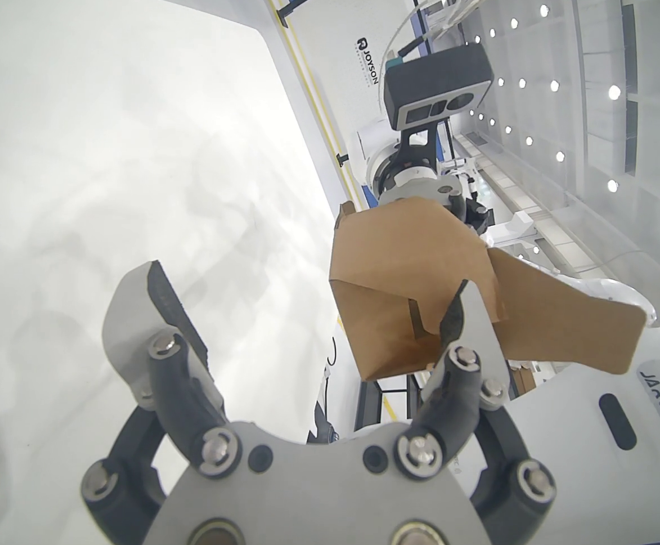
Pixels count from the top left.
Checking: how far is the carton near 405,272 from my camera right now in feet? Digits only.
0.4
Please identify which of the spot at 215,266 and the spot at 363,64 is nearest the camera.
spot at 215,266
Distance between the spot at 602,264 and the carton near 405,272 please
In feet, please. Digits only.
19.6
